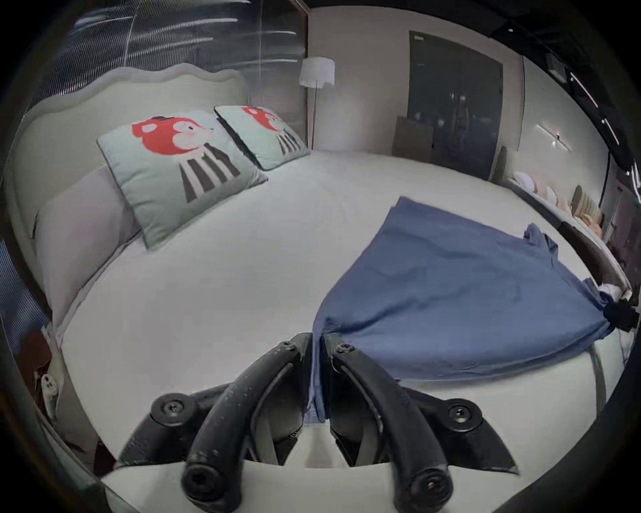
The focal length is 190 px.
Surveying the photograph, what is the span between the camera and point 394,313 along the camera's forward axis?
7.05 inches

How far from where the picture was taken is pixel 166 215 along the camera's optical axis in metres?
0.31

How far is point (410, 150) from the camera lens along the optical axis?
4.895 feet

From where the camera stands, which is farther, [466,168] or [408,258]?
[466,168]

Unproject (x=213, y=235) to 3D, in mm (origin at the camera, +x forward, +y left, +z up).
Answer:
(325, 205, 40)

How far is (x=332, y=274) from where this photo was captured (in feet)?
0.81

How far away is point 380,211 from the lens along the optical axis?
1.289 feet

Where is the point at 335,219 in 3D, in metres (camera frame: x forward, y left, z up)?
(0.364, -0.029, 0.072)

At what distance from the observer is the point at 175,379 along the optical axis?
12.8 cm

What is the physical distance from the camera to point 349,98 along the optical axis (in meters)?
1.92

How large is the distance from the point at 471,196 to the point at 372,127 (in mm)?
2138

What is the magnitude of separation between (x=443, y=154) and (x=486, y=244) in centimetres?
268.9

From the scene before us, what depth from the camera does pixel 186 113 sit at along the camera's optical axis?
37.8cm

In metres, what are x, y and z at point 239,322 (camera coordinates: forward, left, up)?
(0.193, 0.091, -0.074)

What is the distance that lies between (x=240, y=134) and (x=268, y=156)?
0.528 ft

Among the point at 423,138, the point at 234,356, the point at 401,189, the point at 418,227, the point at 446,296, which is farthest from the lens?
the point at 423,138

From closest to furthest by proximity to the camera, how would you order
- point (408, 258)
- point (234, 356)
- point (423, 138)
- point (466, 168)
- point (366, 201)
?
point (234, 356) < point (408, 258) < point (366, 201) < point (423, 138) < point (466, 168)

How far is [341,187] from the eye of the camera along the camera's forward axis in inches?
20.35

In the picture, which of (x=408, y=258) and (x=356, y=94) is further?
(x=356, y=94)

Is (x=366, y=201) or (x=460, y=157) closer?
(x=366, y=201)

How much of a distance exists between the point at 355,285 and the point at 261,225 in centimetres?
22.4

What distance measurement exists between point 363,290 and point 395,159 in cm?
106.2

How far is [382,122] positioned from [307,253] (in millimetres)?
2624
